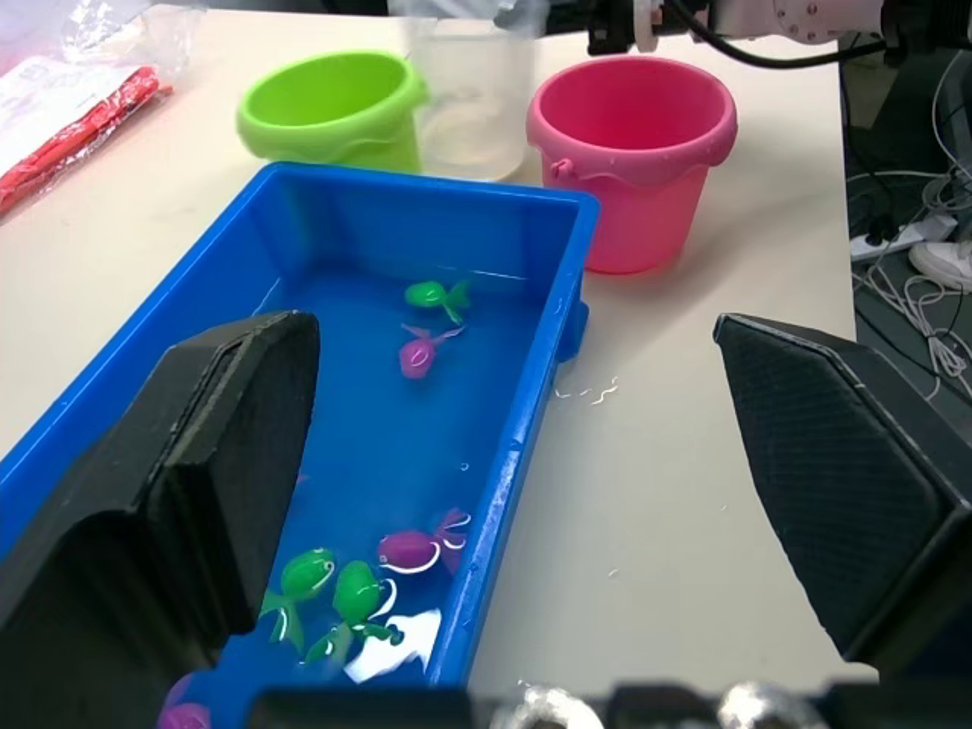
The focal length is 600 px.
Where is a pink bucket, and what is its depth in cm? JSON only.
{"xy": [673, 114], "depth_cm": 34.8}
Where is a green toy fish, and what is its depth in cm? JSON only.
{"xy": [356, 588], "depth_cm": 23.1}
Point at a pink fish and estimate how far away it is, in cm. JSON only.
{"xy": [416, 356], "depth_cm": 31.4}
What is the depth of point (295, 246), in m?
0.35
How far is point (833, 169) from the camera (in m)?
0.41
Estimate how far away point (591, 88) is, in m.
0.35
